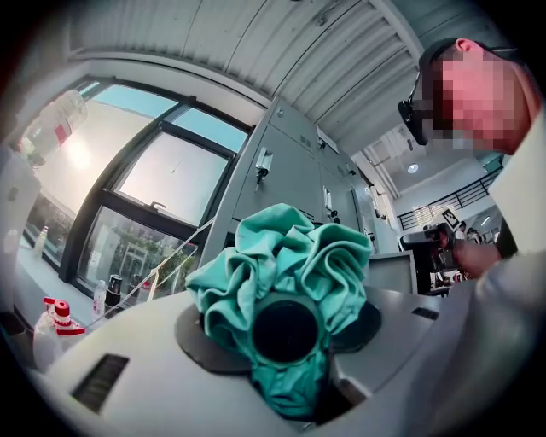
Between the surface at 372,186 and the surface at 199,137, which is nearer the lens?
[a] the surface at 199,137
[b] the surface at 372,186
a
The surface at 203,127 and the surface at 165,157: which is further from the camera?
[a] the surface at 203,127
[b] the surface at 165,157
a
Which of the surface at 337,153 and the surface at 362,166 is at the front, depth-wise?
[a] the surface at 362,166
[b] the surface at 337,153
b
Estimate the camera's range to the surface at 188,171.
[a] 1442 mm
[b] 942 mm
b
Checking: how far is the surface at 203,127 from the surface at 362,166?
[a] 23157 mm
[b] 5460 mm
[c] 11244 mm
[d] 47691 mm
b
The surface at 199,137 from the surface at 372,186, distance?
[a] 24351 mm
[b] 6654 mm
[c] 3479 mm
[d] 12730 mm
b
